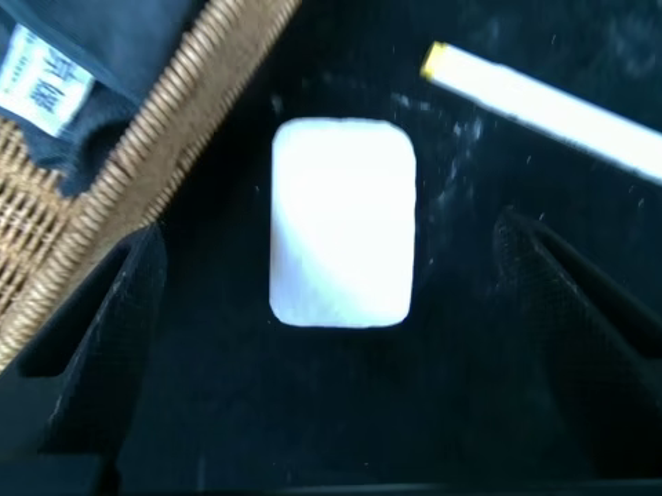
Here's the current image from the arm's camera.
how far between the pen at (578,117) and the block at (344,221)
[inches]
4.5 inches
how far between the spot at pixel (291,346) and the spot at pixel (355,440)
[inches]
2.1 inches
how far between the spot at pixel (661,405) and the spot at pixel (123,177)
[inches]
5.3 inches
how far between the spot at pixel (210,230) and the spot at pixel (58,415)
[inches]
5.5 inches
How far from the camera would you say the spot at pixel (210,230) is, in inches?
7.8 inches
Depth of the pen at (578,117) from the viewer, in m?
0.203 meters
